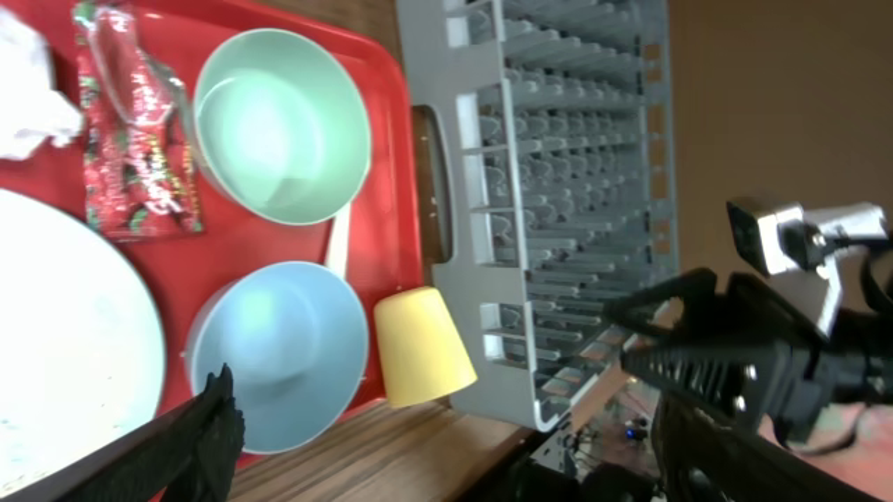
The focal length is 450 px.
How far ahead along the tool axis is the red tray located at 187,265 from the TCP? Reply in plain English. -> In the gripper's forward direction, the gap from the tips to the red tray located at 187,265 measures 17.3 centimeters.
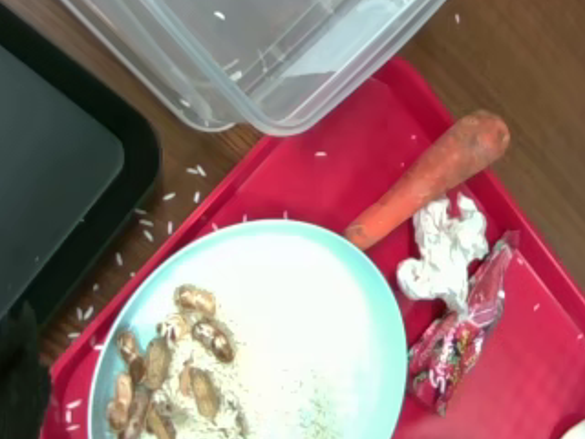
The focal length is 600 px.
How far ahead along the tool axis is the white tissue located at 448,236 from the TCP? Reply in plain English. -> In the gripper's forward direction, the gap from the tips to the white tissue located at 448,236 measures 23.9 centimeters.
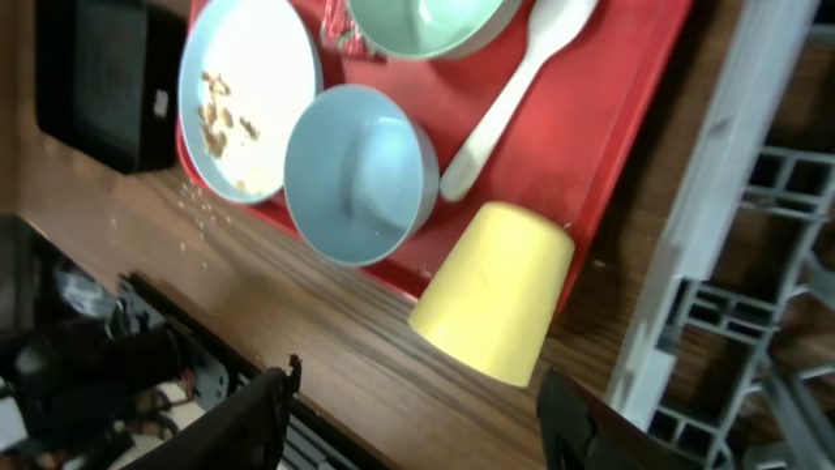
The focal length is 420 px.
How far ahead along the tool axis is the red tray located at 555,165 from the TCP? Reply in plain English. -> In the gripper's forward direction, the gap from the tips to the red tray located at 555,165 measures 18.0 centimeters.
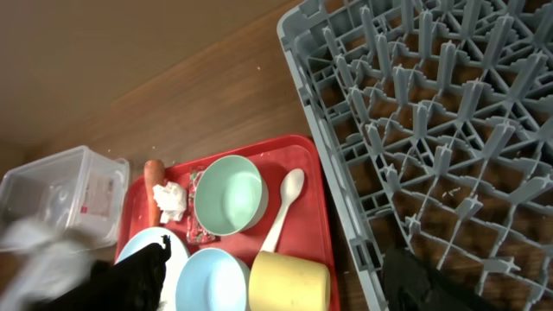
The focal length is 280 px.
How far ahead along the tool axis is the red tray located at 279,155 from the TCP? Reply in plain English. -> In the gripper's forward direction, the gap from the tips to the red tray located at 279,155 measures 33.5 centimeters.
